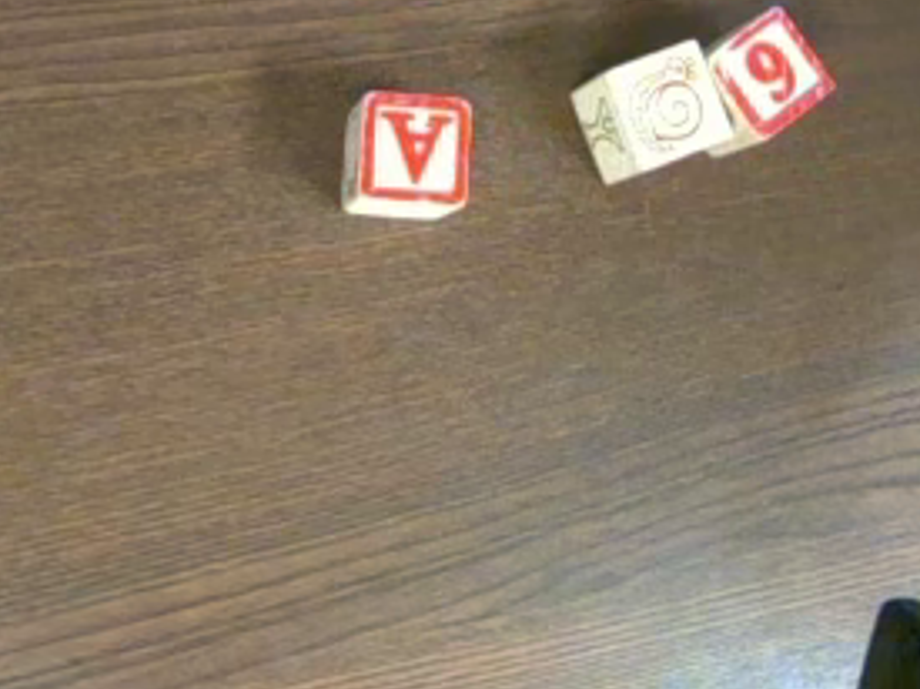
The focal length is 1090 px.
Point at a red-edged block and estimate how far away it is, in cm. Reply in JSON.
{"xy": [413, 128], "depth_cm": 29.4}
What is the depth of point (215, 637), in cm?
30.9
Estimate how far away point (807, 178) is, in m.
0.34
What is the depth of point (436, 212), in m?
0.30
